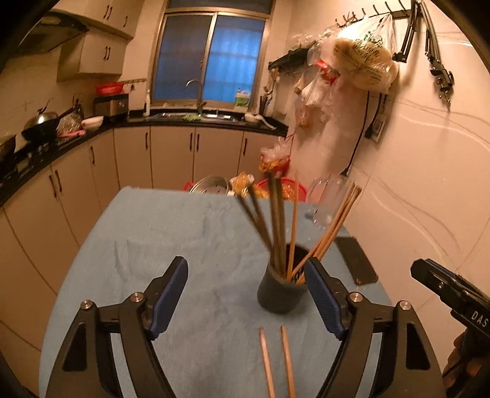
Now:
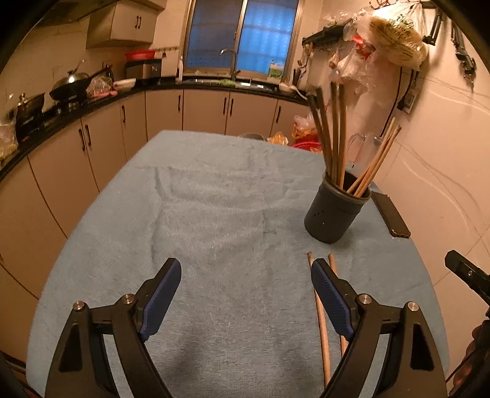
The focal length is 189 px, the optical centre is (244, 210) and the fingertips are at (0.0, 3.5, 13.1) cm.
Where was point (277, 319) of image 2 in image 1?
[229, 390]
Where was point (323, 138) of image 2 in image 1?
[259, 231]
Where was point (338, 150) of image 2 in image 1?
[279, 240]
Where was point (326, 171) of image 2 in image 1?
[270, 259]
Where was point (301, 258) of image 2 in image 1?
[253, 334]
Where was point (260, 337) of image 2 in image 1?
out of view
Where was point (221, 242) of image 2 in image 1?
[176, 327]
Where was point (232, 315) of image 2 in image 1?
[190, 388]
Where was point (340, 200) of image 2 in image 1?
[284, 286]
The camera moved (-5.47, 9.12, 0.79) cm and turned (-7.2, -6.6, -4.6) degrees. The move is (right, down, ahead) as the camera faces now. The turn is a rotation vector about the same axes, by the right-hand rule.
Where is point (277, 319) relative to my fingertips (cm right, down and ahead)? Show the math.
Same point in image 1: (229, 390)
Lens distortion: too large to triangulate
Depth ≈ 18.4 cm
Right of the camera ≈ 3.7 cm
Down from the camera ≈ 12.3 cm
Offset = (right, down, depth) - fingertips = (3.7, 12.3, 18.4) - (0.0, 3.5, 13.1) = (3.7, 8.8, 5.3) cm
Between the fingers? no
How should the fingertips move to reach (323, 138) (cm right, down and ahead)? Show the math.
Same point in image 1: (259, 231)
Lens distortion: too large to triangulate
Depth ≈ 20.8 cm
Right of the camera ≈ 9.8 cm
Down from the camera ≈ -9.0 cm
Offset = (right, down, depth) - fingertips = (9.8, -9.0, 20.8) - (0.0, 3.5, 13.1) = (9.8, -12.5, 7.7) cm
Between the fingers? no
